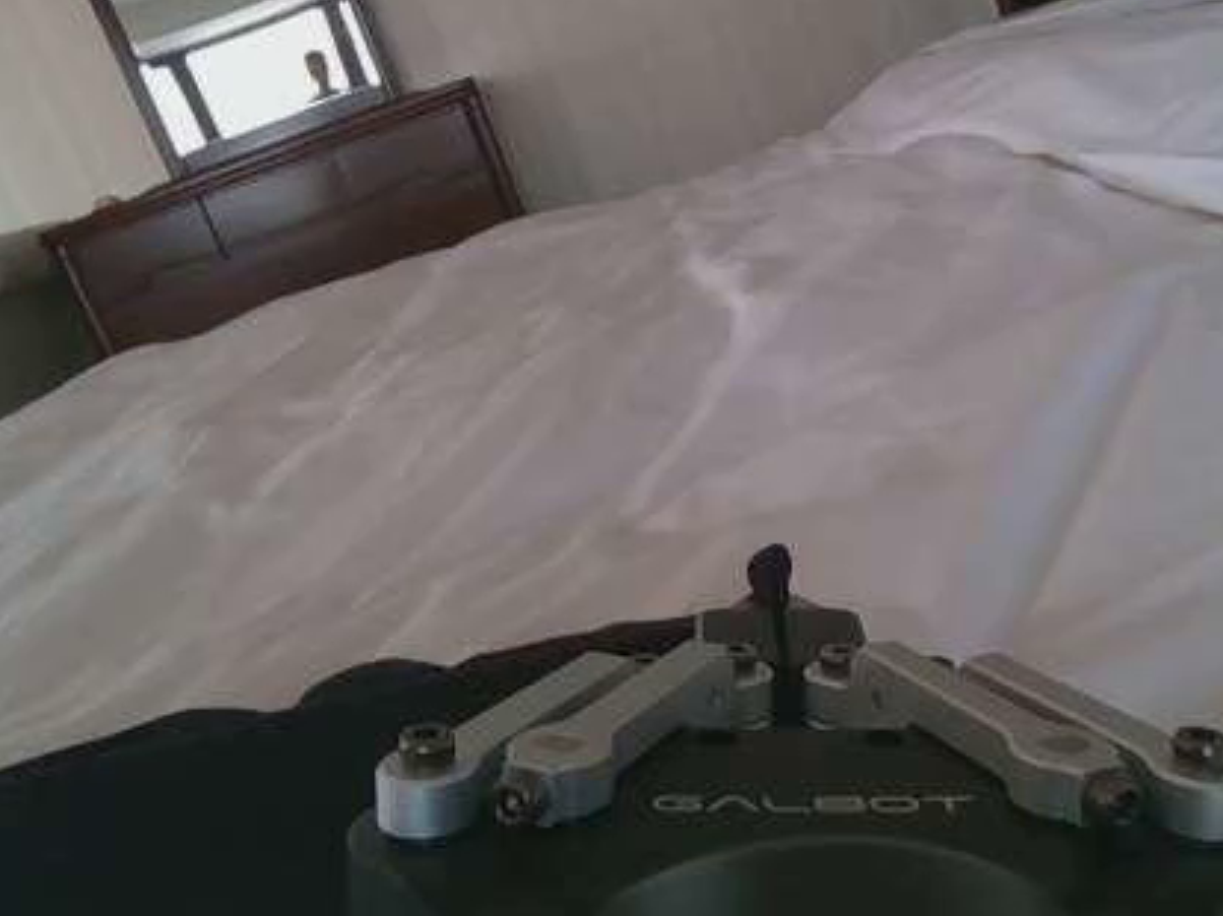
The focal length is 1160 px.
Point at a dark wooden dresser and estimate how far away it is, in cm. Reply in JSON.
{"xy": [397, 178], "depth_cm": 296.8}
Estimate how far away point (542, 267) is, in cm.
117.4
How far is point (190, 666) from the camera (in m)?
0.44
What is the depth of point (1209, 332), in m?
0.39
